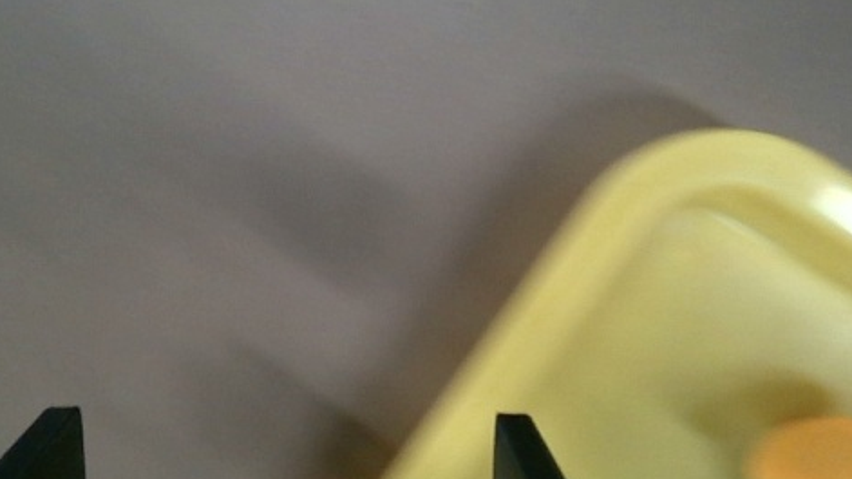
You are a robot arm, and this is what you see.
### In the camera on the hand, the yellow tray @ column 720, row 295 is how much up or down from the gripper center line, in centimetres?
Up 2.0 cm.

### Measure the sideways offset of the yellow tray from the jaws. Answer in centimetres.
Right 12.0 cm.

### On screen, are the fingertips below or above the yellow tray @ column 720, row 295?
Below.

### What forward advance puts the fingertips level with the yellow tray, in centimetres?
3.7 cm.

